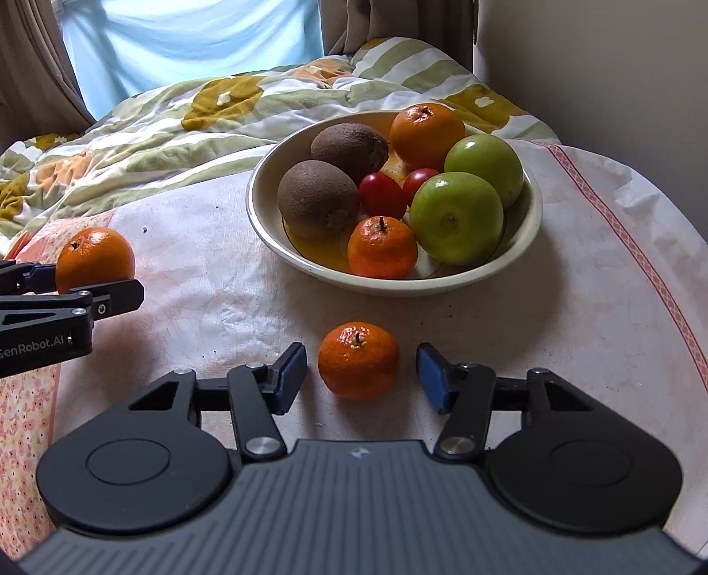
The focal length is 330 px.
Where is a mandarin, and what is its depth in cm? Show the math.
Position in the image: (357, 358)
Edges: (318, 354), (397, 368)
Size in pixels = √((397 − 318)² + (368 − 354)²) = 80 px
True size ≈ 3.3 cm
Distance = focal length × true size ÷ size in pixels = 330 × 3.3 ÷ 80 = 13.6 cm
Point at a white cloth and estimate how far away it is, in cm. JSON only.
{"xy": [579, 308], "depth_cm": 17.1}
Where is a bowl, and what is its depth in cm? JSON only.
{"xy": [269, 172], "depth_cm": 22.3}
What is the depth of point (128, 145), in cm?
70.3
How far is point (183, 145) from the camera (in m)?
0.651
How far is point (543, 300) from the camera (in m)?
0.177
